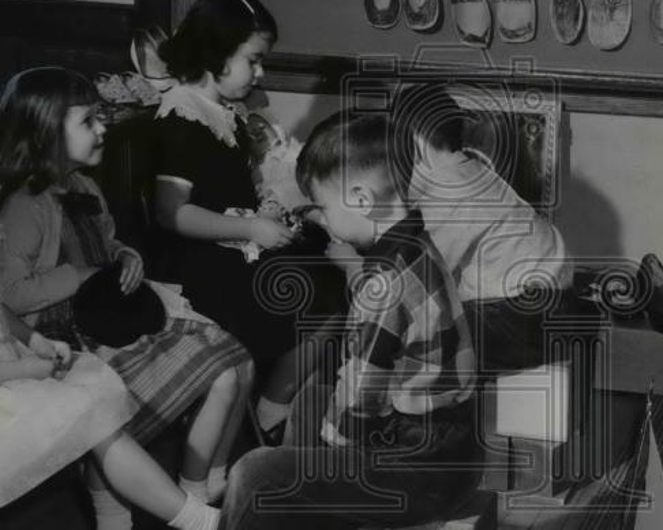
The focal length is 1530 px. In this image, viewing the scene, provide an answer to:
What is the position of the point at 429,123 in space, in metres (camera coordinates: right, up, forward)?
(0.16, 0.23, 2.54)

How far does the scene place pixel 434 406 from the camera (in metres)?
2.45

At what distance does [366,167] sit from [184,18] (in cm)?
41

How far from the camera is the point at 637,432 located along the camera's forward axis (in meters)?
2.73

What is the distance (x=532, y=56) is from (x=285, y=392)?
2.40 ft

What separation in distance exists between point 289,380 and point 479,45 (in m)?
0.66

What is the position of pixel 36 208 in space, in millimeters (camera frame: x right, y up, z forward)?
(-474, 93, 2510)

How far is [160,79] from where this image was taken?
8.55ft

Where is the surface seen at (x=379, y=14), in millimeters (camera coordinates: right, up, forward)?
(83, 435, 2642)

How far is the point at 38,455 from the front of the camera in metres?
2.50

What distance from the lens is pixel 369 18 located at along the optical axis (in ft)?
8.66

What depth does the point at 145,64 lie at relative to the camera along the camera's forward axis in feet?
8.56

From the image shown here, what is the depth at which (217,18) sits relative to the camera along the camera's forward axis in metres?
2.60

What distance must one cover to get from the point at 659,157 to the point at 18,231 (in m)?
1.11

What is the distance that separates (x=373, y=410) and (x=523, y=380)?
0.91ft

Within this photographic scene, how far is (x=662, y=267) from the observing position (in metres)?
2.76

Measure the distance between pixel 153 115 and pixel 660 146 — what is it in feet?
2.94

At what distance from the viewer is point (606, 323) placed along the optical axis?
2714mm
